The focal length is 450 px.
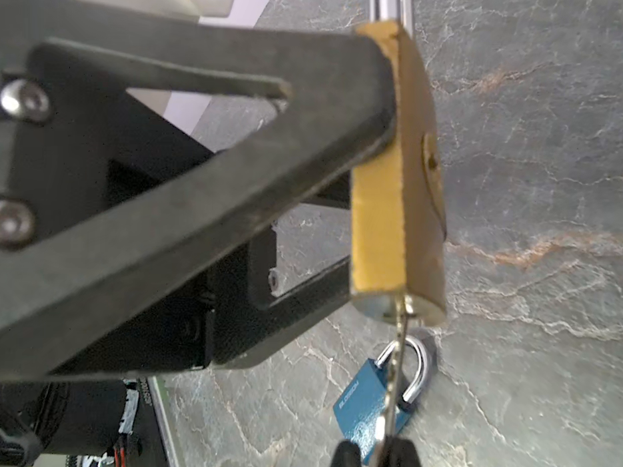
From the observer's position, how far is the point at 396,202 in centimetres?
6.8

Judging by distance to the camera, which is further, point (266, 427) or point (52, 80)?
point (266, 427)

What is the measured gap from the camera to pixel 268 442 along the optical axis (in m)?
0.307

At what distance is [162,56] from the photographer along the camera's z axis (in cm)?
8.3

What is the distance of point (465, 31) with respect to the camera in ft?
0.971

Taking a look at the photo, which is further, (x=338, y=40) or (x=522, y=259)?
(x=522, y=259)

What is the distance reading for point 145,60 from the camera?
0.083 m

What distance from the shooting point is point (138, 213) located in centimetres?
7.5

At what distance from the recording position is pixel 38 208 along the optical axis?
8.4cm

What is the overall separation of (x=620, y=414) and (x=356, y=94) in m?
0.171

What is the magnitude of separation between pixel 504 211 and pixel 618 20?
11.2cm

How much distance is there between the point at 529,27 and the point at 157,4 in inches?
8.64

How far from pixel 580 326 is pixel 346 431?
128 mm

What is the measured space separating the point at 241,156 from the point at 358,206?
2.0 centimetres

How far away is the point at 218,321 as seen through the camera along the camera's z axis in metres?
0.145

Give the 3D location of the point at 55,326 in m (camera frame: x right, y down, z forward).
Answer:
(-0.039, 0.013, 0.078)

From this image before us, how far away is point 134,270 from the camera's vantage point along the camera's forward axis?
7.5 centimetres

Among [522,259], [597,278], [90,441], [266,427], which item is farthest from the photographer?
[90,441]

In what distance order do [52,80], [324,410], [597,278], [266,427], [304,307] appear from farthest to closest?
[266,427], [324,410], [597,278], [304,307], [52,80]

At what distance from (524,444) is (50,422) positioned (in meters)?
0.357

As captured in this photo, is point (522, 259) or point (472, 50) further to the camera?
point (472, 50)

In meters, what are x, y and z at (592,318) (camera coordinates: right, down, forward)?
(0.122, 0.034, 0.181)

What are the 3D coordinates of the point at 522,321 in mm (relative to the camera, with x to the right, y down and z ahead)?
(101, 39, 204)
